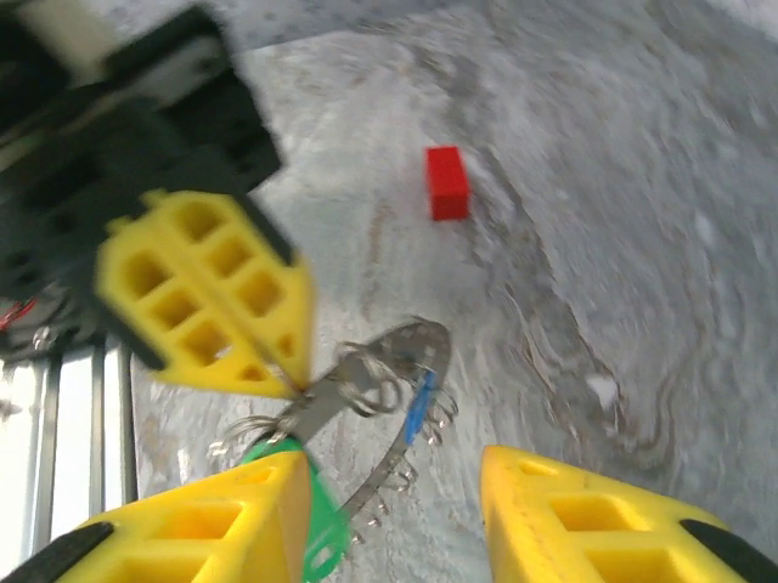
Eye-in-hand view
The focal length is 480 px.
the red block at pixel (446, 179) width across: 3.1 cm
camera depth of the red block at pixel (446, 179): 38.2 cm
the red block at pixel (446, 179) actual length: 6.3 cm
